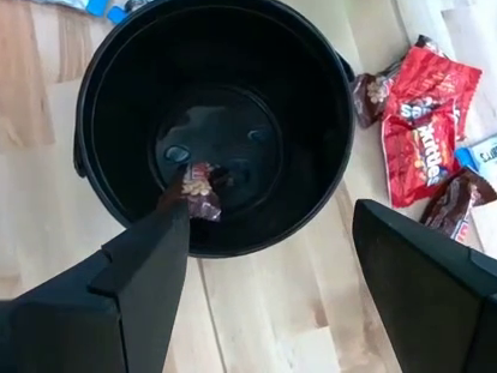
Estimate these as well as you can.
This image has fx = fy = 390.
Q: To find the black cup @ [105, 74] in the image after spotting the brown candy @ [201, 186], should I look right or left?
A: left
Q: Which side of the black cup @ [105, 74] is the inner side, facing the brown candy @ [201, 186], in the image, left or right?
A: right
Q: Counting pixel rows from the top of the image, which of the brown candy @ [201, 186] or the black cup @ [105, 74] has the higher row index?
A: the brown candy
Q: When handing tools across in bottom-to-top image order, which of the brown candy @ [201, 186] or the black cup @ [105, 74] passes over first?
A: the brown candy
